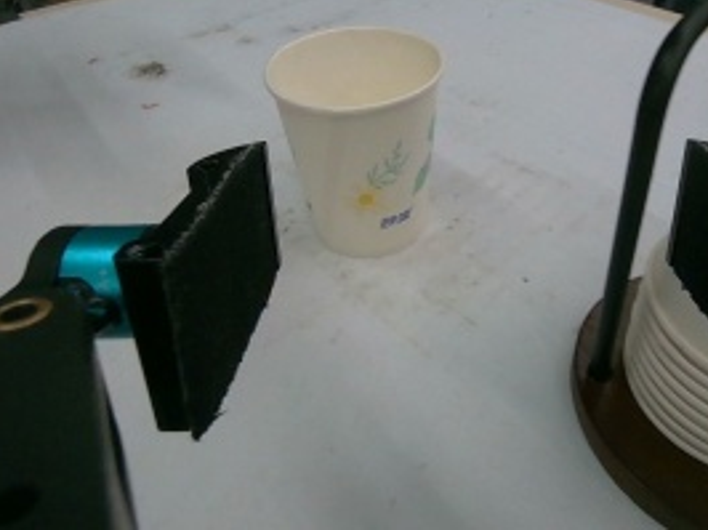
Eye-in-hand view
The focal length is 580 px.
Figure out the length of the cup. Round it. Don't use digits.
Ten centimetres
I'm wondering whether the cup is less wide than 3 centimetres. True or false?
False
Range to the cup? Round it. Don't use digits.
Twenty-one centimetres
